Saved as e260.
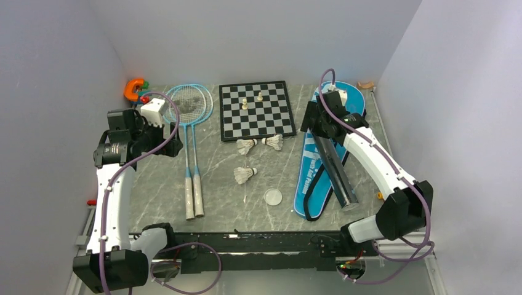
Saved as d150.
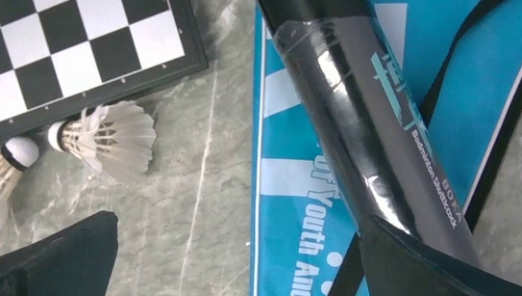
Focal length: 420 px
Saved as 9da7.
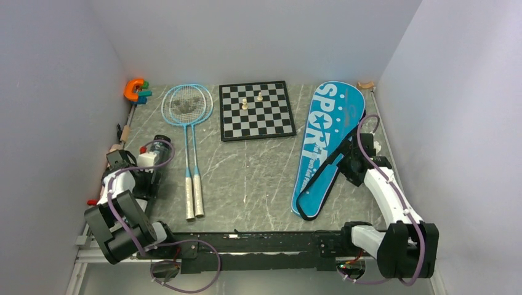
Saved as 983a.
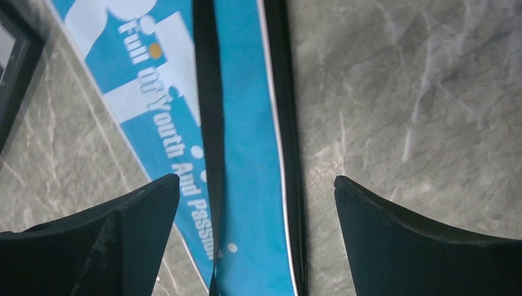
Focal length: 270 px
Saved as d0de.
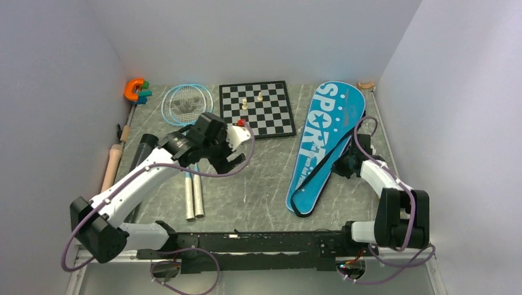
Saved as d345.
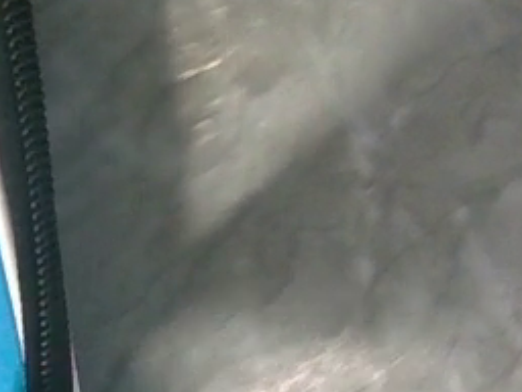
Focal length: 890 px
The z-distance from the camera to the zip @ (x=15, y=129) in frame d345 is 13.8 centimeters.
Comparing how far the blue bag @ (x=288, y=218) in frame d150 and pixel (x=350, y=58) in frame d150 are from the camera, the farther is the blue bag @ (x=288, y=218) in frame d150.
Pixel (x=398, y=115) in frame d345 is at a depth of 14.0 centimeters.
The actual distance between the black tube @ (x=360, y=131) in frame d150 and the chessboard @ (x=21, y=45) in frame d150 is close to 28.1 centimeters.
